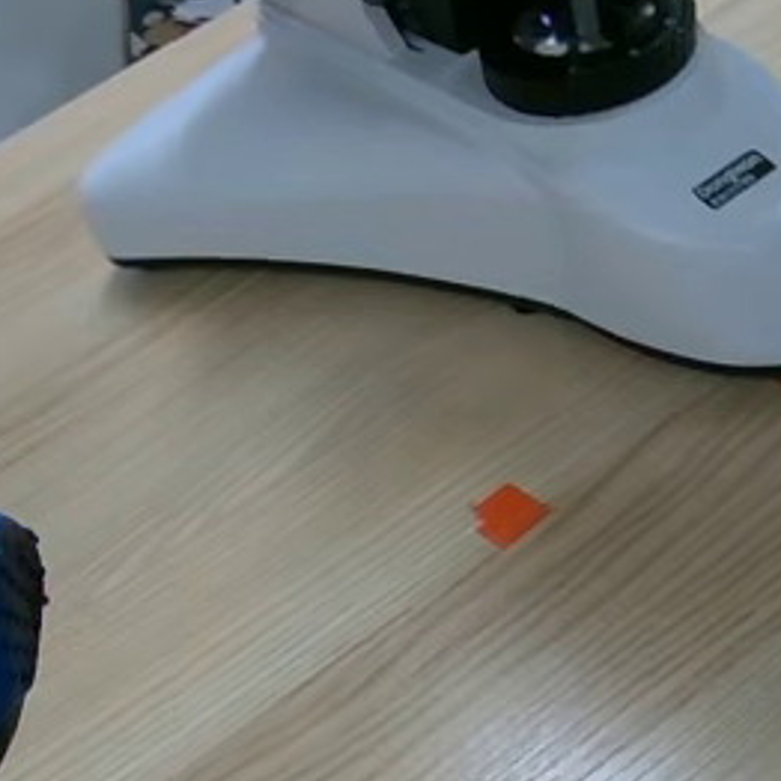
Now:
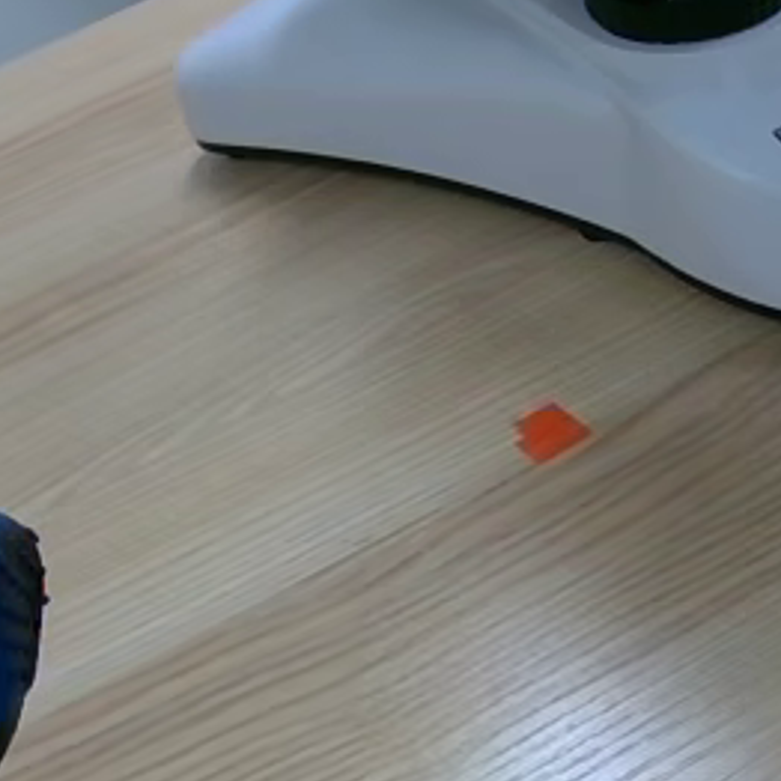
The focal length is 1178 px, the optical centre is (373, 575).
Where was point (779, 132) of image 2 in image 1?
[697, 190]
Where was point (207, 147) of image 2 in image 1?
[119, 262]
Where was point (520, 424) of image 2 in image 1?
[478, 510]
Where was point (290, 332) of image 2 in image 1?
[230, 441]
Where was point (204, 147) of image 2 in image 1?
[116, 263]
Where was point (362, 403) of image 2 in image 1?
[314, 507]
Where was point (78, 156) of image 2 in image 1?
out of view
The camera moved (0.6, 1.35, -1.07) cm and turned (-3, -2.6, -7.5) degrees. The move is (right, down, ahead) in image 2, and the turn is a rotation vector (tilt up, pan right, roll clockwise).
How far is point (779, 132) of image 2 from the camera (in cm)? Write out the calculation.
In image 1: (697, 190)
Lens distortion: small
Corrected for the turn = (697, 190) rotated by (3, 2.6, 7.5) degrees = (815, 165)
Parallax in x = 815 - 779 = 36 px
Pixels from centre = 815 - 373 = 442 px
Depth = (focal length * move right - pixels from centre * move ahead) / parallax = (1178 * 0.6 - 442 * (-1.07)) / 36 = (706.8 - (-472.94)) / 36 = 1179.74 / 36 = 32.8 cm
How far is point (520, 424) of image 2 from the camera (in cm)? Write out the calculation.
In image 1: (478, 510)
Lens distortion: small
Corrected for the turn = (478, 510) rotated by (3, 2.6, 7.5) degrees = (544, 465)
Parallax in y = 465 - 424 = 41 px
Pixels from centre = 465 - 575 = -110 px
Depth = (focal length * move down - pixels from centre * move ahead) / parallax = (1178 * 1.35 - (-110) * (-1.07)) / 41 = (1590.3 - 117.7) / 41 = 1472.6 / 41 = 35.9 cm
